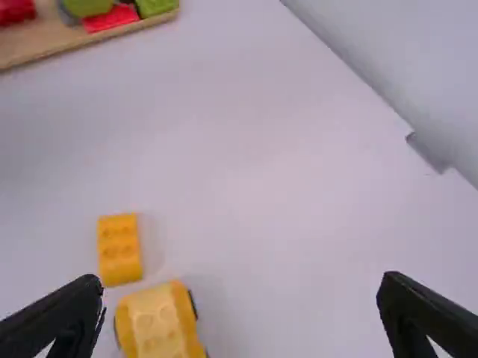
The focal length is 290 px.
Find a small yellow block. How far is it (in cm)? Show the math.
Location: (120, 250)
Edge pixels: (115, 215), (122, 284)
Apparent span = sqrt((122 - 115)^2 + (284 - 215)^2) = 69 px
Real span ≈ 6.0 cm
Depth = focal length * real span / apparent span = 290 * 6.0 / 69 = 25.2 cm
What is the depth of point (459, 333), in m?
0.06
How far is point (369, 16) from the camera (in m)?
0.41
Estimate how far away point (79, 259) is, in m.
0.25
